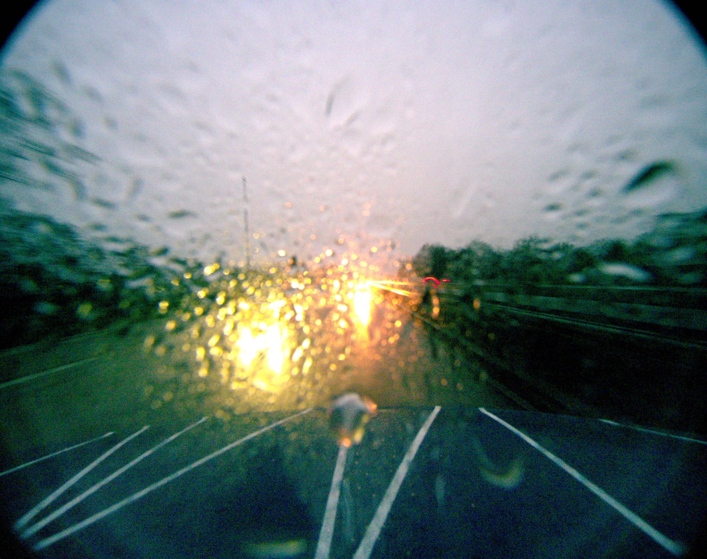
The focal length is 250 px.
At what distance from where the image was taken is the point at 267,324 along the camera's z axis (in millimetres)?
10335

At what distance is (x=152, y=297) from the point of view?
125ft

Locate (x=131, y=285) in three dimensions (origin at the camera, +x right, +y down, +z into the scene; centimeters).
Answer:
(-3342, 44, 3709)

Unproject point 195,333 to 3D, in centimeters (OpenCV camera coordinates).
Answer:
(-561, 179, 875)

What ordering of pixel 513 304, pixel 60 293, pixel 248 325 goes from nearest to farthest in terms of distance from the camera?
pixel 248 325 → pixel 513 304 → pixel 60 293

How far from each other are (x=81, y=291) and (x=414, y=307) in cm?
3740

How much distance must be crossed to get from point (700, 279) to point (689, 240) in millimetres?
10371

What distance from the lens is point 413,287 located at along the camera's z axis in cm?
1411

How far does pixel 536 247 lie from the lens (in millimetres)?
69724

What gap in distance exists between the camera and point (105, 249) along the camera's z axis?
1282 inches

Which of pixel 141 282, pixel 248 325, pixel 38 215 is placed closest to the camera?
pixel 248 325

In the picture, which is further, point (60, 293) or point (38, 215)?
point (60, 293)

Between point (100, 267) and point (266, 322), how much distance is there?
3707 cm

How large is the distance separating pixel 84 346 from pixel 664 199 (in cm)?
2836

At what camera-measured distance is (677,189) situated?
1511cm

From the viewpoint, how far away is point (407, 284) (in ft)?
51.1

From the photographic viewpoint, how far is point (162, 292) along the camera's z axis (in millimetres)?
39921

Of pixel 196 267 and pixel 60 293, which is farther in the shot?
pixel 196 267

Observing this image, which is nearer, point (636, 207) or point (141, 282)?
point (636, 207)

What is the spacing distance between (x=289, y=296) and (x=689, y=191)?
946 inches

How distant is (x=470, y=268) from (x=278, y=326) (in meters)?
73.9

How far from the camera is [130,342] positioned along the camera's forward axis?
7.57m

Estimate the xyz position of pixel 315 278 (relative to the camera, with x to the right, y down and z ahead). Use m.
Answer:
(-10.73, -0.91, 68.18)
